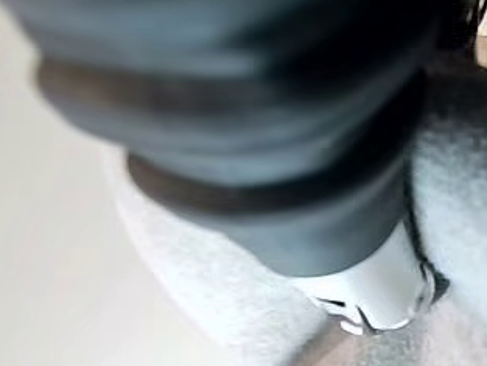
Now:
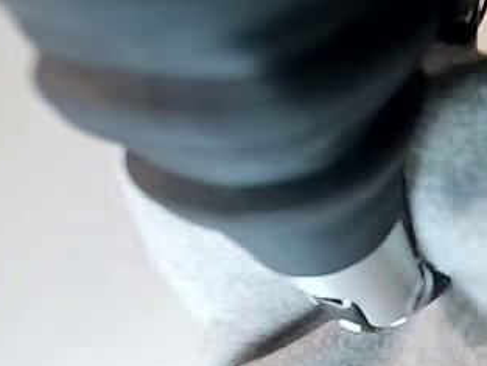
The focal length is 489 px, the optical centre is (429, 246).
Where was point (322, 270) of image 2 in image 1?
on the gripper
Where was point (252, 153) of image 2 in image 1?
on the gripper
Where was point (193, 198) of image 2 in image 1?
on the gripper
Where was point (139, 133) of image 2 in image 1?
on the gripper
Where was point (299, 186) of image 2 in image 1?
on the gripper
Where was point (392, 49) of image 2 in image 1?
on the gripper
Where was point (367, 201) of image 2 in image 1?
on the gripper
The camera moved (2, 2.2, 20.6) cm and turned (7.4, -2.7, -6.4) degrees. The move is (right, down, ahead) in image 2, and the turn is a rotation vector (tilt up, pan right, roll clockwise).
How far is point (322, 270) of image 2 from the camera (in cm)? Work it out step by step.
Same point in image 1: it moves with the camera, so can't triangulate
Depth ≈ 8.8 cm
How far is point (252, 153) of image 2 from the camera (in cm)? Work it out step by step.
Same point in image 1: it moves with the camera, so can't triangulate
Depth ≈ 5.8 cm
